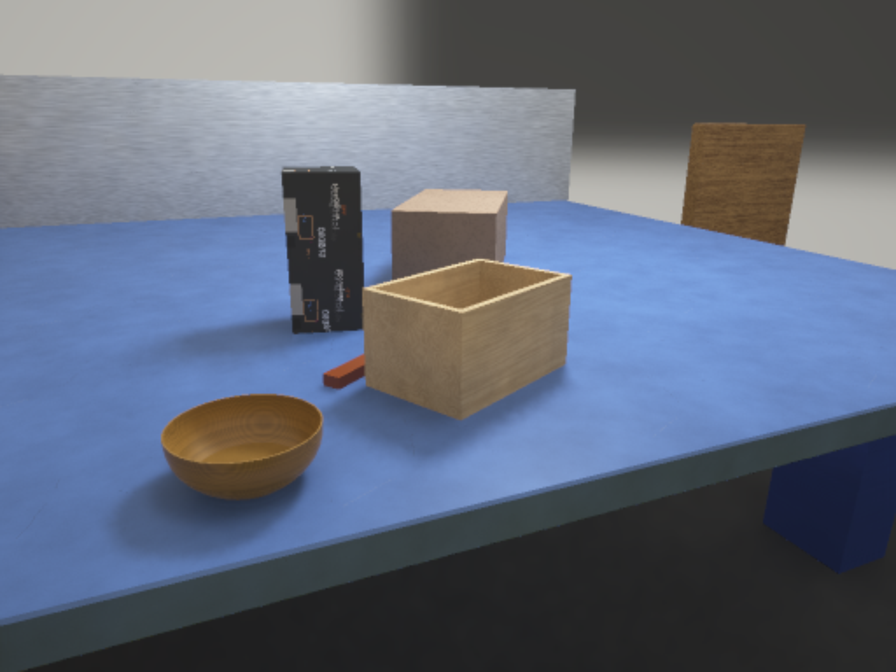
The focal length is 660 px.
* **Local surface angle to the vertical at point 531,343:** 0 degrees
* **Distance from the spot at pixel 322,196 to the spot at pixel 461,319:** 9.6 inches
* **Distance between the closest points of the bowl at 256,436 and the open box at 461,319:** 3.8 inches
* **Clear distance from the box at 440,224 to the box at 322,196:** 4.2 inches
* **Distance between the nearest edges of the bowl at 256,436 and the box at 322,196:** 9.0 inches
